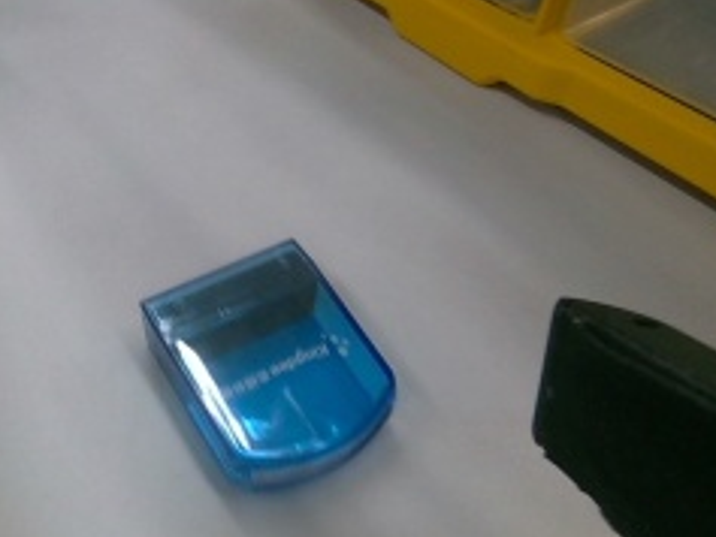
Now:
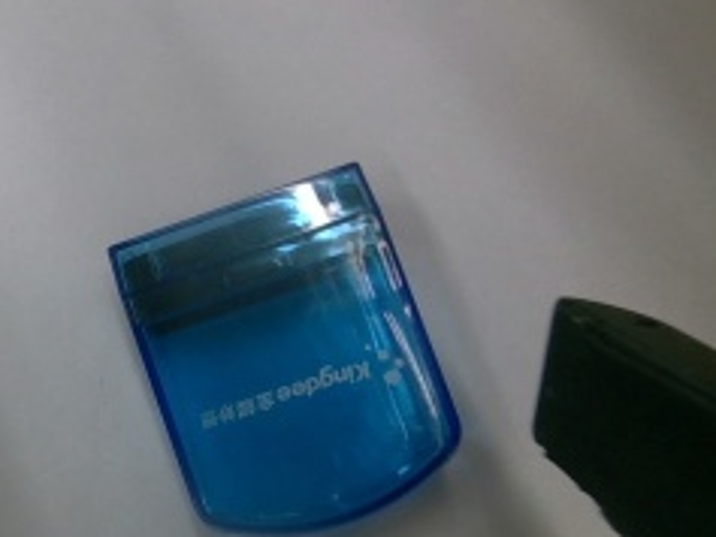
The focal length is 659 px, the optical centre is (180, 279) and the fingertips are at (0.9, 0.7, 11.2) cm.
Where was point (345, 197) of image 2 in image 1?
[290, 259]
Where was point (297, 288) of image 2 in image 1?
[269, 308]
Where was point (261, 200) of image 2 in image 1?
[241, 263]
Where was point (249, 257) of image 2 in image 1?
[234, 295]
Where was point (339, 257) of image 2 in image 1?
[296, 292]
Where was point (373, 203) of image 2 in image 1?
[309, 260]
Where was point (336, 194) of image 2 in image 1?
[284, 258]
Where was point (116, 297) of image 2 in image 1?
[142, 343]
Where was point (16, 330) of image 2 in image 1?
[59, 385]
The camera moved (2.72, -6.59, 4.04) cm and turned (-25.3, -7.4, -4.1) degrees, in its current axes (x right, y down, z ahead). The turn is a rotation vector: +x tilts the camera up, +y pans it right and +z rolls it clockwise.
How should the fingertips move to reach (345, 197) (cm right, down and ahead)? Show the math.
In image 1: (290, 259)
Lens distortion: small
Corrected for the turn = (290, 259) rotated by (25.3, 7.4, 4.1) degrees = (414, -51)
Parallax in y = -51 - 197 = -248 px
Pixels from centre = -51 - 279 = -330 px
Depth = (focal length · move down - pixels from centre · move ahead) / parallax = (659 · (-6.59) - (-330) · 4.04) / (-248) = (-4342.81 - (-1333.2)) / (-248) = -3009.61 / (-248) = 12.1 cm
Right of the camera = (x - centre x) · depth / focal length = (345 - 180) · 12.1 / 659 = 3.0 cm
Down from the camera = (y - centre y) · depth / focal length = (197 - 279) · 12.1 / 659 = -1.5 cm
Offset = (right, down, depth) - fingertips = (3.0, -1.5, 12.1) - (0.9, 0.7, 11.2) = (2.1, -2.2, 0.9) cm
Would closing now pinch that exact spot? no
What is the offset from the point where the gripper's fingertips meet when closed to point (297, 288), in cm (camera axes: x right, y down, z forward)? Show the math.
In image 1: (269, 308)
Lens distortion: small
Corrected for the turn = (269, 308) rotated by (25.3, 7.4, 4.1) degrees = (379, 9)
Parallax in y = 9 - 288 = -279 px
Pixels from centre = 9 - 279 = -270 px
Depth = (focal length · move down - pixels from centre · move ahead) / parallax = (659 · (-6.59) - (-270) · 4.04) / (-279) = (-4342.81 - (-1090.8)) / (-279) = -3252.01 / (-279) = 11.7 cm
Right of the camera = (x - centre x) · depth / focal length = (297 - 180) · 11.7 / 659 = 2.1 cm
Down from the camera = (y - centre y) · depth / focal length = (288 - 279) · 11.7 / 659 = 0.2 cm
Offset = (right, down, depth) - fingertips = (2.1, 0.2, 11.7) - (0.9, 0.7, 11.2) = (1.2, -0.5, 0.5) cm
Would closing now pinch that exact spot? yes
